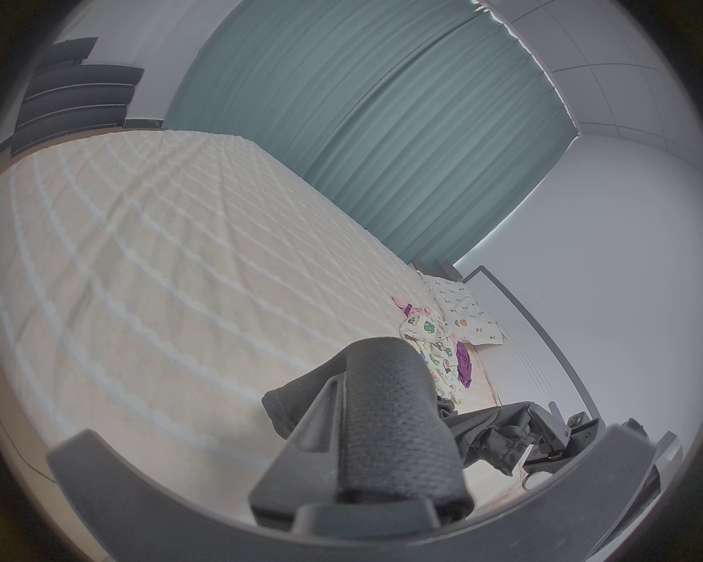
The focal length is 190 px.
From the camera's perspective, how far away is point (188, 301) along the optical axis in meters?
0.22

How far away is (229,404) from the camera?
0.578 ft

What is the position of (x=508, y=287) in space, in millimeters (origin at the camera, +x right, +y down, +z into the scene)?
(1159, 48, 1152)

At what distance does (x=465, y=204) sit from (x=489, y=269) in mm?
626

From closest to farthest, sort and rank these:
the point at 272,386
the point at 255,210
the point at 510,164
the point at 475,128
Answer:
the point at 272,386 < the point at 255,210 < the point at 475,128 < the point at 510,164

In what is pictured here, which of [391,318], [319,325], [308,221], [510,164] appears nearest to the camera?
[319,325]

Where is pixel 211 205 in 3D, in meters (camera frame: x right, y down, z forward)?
(-0.334, -0.180, 0.376)

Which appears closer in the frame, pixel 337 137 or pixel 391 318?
pixel 391 318

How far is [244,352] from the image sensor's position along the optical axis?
0.24 m

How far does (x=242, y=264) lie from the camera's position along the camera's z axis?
1.124 feet

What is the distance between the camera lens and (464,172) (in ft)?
4.47

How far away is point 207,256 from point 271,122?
158.4 cm

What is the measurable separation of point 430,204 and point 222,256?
5.507ft

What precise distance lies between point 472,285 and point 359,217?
114.2 centimetres

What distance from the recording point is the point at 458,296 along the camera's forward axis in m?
1.28

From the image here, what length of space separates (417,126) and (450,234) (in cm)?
101.9

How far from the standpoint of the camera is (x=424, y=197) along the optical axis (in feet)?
4.95

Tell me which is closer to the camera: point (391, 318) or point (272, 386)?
point (272, 386)

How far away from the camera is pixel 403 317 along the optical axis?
711 mm

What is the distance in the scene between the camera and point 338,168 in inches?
55.61

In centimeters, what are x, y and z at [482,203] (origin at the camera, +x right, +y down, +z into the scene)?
(124.8, -72.6, 149.8)

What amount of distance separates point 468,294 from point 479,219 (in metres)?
0.82

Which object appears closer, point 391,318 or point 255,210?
point 255,210
